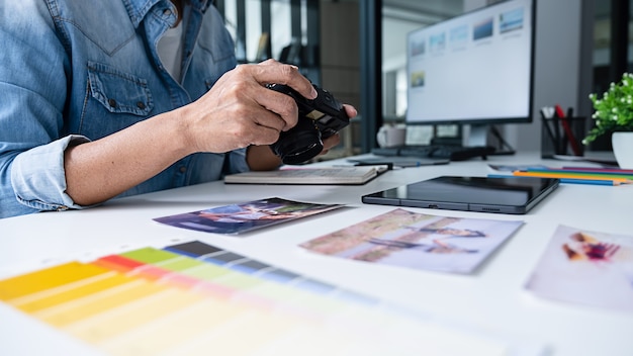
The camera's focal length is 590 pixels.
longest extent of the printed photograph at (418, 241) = 6.4 in
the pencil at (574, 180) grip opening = 0.2 in
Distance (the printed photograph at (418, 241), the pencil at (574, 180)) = 13.7 in
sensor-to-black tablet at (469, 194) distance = 22.7 in
